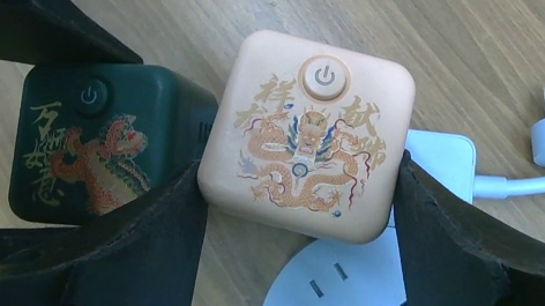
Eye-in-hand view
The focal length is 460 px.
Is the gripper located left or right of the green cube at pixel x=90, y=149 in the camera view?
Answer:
right
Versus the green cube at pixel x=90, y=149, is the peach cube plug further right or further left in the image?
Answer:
right
